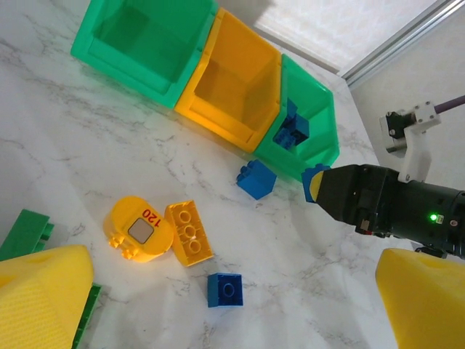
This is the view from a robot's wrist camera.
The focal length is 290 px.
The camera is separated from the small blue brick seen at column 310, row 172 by 34.7 cm.
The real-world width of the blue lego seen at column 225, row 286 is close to 3.6 cm.
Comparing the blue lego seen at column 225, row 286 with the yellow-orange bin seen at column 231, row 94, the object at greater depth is the yellow-orange bin.
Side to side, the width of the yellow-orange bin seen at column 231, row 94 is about 11.9 cm.
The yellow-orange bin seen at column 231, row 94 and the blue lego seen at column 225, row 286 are 29.4 cm apart.
